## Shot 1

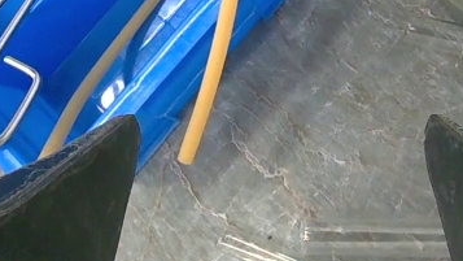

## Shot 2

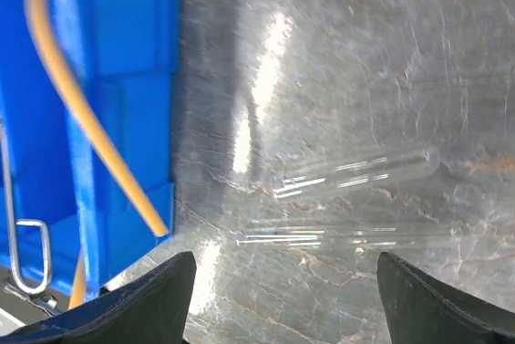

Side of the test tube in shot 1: right.
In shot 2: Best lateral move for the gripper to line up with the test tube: right.
